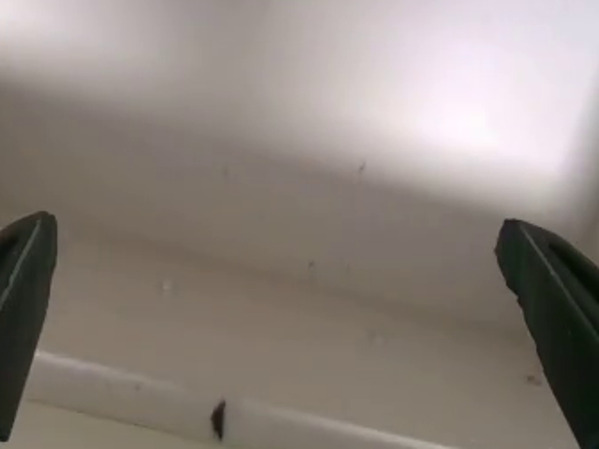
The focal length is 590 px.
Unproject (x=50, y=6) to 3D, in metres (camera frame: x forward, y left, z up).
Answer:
(0.273, 0.119, 0.105)

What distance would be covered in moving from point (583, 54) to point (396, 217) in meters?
0.12

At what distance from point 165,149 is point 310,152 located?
0.247ft

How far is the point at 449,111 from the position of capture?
1.030 ft

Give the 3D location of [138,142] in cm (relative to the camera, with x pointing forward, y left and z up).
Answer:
(29.6, 8.3, 4.2)

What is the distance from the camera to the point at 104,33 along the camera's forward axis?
0.28m

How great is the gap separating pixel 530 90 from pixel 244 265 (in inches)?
6.86

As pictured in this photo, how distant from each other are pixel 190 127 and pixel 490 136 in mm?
157

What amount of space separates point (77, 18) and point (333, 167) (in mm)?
147

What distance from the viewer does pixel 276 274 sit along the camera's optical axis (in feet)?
1.05

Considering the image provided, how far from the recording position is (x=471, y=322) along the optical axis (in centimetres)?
33.6

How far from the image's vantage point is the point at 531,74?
1.033 feet

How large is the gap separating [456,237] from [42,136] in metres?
0.23

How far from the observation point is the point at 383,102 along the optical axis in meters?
0.31

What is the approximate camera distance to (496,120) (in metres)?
0.32

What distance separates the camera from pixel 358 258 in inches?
12.79

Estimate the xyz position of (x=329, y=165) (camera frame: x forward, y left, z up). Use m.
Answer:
(0.311, -0.015, 0.031)

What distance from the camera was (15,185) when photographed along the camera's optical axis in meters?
0.29
